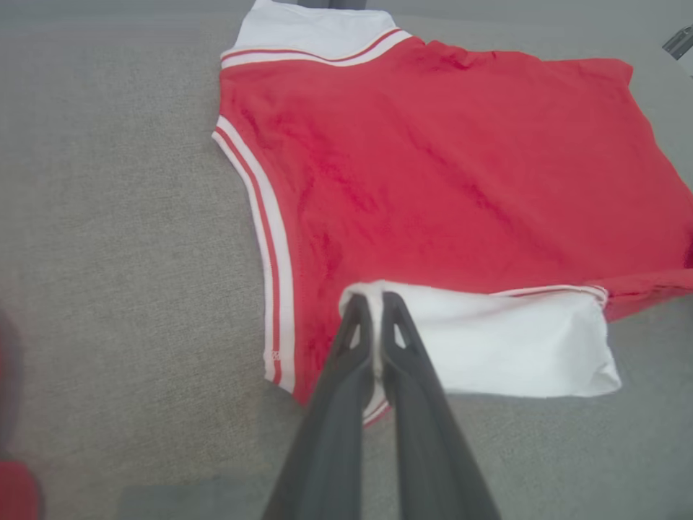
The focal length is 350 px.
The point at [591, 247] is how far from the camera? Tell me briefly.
The camera sees the point at [591, 247] at a depth of 25.2 centimetres.

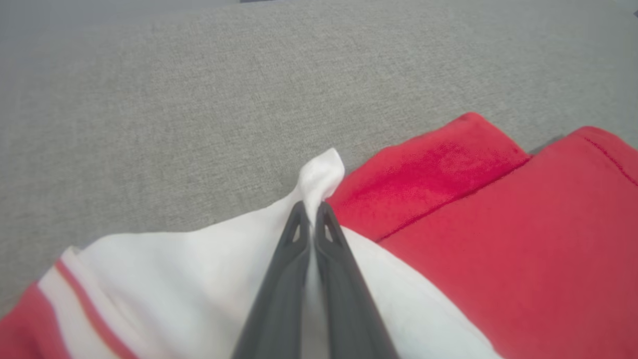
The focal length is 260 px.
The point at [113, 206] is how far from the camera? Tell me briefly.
The camera sees the point at [113, 206] at a depth of 9.3 centimetres.

